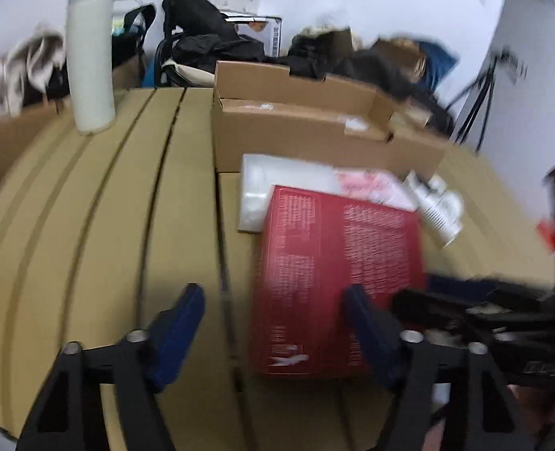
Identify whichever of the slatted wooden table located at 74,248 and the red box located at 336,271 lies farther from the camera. slatted wooden table
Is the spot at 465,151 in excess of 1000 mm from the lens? No
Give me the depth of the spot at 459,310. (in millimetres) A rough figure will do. 95
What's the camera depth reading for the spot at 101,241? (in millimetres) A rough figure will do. 160
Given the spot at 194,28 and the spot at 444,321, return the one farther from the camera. spot at 194,28
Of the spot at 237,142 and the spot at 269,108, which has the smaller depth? spot at 237,142
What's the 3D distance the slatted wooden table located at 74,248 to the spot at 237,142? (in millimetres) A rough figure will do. 171
